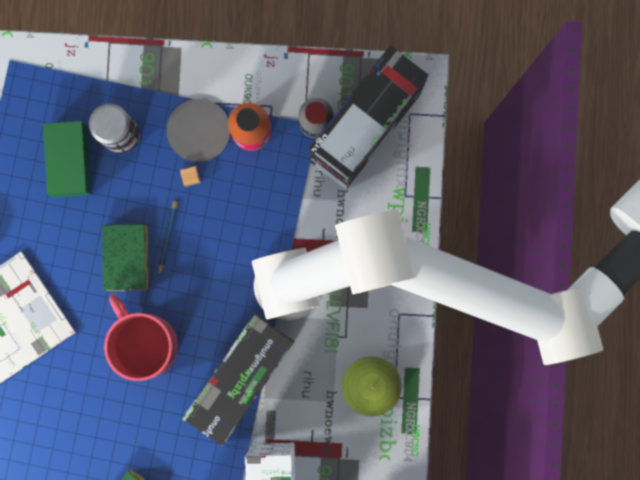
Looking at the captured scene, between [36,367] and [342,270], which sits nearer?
[342,270]

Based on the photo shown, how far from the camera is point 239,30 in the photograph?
307.5 centimetres

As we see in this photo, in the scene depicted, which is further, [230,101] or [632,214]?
[230,101]

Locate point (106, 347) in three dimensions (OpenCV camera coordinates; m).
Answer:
(-0.284, 0.143, 2.150)

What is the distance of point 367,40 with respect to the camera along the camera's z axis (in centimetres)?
307.4

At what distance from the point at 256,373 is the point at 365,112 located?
1.238ft

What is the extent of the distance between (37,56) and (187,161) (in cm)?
25.8

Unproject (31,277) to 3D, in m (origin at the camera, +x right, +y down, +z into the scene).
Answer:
(-0.399, 0.052, 2.238)

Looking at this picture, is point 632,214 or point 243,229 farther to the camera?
point 243,229

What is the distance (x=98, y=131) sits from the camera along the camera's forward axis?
6.975 feet

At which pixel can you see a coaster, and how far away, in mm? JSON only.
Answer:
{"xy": [198, 130], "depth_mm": 2257}

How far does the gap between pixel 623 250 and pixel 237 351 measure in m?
0.55

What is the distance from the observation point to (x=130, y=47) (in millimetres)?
2269

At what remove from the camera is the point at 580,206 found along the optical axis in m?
3.06

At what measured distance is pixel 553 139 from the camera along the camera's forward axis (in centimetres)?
209.0

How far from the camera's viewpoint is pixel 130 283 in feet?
7.27

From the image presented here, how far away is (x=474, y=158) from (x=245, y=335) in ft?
3.39

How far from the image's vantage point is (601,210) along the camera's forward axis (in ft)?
10.03
